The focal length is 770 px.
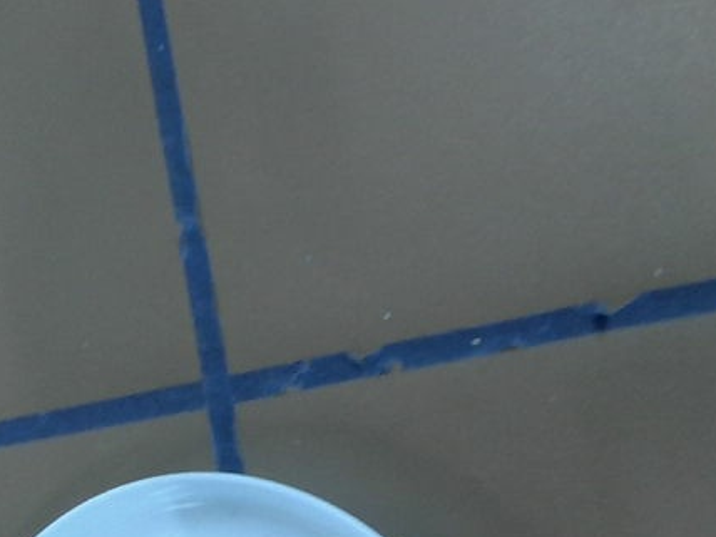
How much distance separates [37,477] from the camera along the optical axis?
0.251m

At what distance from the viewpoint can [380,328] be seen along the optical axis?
0.781 ft

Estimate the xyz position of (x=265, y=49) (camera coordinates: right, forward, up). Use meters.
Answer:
(-0.031, 0.261, 0.074)

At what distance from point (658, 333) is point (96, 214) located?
0.183 metres

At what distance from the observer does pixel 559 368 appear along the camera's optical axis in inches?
8.94

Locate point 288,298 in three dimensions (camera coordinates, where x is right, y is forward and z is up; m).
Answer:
(-0.022, 0.245, -0.010)

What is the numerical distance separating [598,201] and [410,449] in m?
0.092

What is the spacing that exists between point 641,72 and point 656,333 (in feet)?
0.254

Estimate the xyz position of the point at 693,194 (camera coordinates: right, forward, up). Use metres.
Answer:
(0.096, 0.228, 0.021)

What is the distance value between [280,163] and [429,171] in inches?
1.92

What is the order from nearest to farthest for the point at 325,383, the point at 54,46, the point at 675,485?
the point at 675,485, the point at 325,383, the point at 54,46

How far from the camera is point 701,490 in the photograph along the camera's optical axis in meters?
0.215

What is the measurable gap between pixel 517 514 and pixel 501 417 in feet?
0.091

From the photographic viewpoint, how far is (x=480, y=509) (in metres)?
0.224

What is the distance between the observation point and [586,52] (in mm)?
240

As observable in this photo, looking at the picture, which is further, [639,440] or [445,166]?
[445,166]

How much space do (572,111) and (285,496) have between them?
0.144 m

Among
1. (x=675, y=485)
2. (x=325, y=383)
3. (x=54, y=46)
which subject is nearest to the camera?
(x=675, y=485)

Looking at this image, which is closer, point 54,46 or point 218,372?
point 218,372

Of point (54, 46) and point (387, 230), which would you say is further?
point (54, 46)

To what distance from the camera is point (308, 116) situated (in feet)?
0.833

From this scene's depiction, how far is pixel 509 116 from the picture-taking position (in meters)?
0.242

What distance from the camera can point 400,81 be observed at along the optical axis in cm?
25.0
